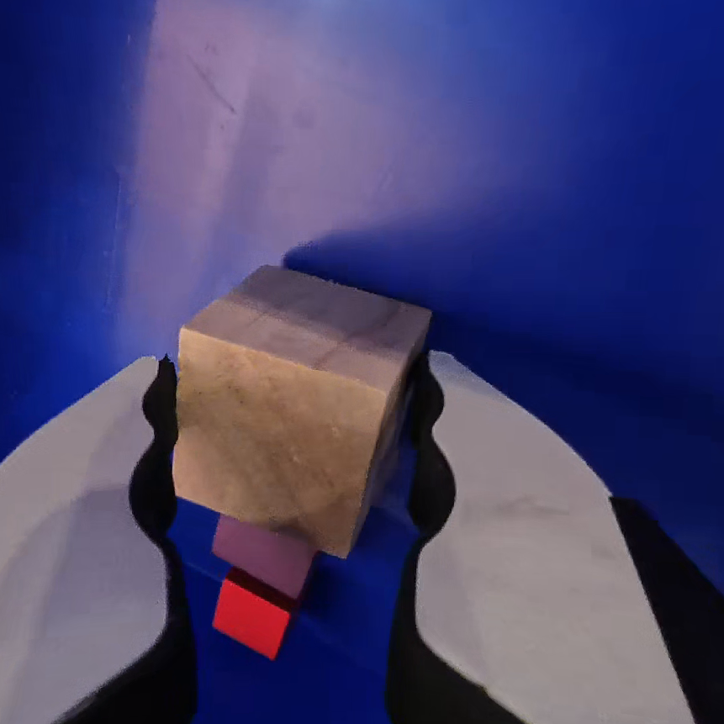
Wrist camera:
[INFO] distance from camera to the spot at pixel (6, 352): 196 millimeters
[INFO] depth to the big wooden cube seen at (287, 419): 119 millimeters
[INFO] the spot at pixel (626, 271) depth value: 134 millimeters
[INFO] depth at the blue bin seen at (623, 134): 126 millimeters
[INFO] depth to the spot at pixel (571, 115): 127 millimeters
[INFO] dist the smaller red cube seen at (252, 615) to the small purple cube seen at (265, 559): 27 millimeters
